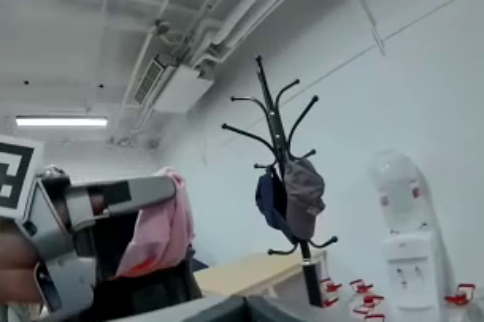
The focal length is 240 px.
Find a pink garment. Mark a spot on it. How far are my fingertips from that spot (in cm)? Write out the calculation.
Where the fingertips would meet: pixel (233, 289), depth ≈ 10.7 cm
Pink garment: pixel (162, 237), depth ≈ 22.8 cm
Forward = object depth - fingertip depth = 22.8 - 10.7 = 12.1 cm
Right of the fingertips ≈ -7.9 cm
Down from the fingertips ≈ 0.7 cm
Distance = √(forward² + right² + down²) = √(12.1² + (-7.9)² + 0.7²) = 14.5 cm
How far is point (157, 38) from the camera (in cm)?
258.6
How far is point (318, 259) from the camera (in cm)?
189.4
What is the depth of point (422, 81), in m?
1.295
